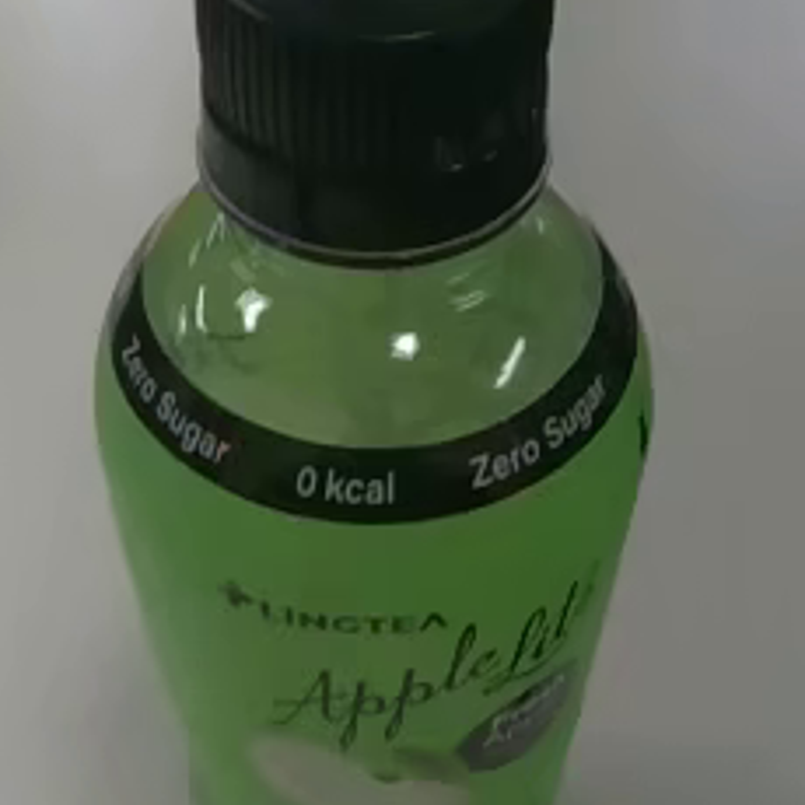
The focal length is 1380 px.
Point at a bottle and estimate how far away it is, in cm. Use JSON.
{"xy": [372, 449], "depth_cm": 13.0}
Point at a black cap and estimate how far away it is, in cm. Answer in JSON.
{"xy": [372, 47], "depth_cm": 10.5}
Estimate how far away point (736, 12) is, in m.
0.451
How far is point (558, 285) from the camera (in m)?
0.134
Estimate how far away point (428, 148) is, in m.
0.112
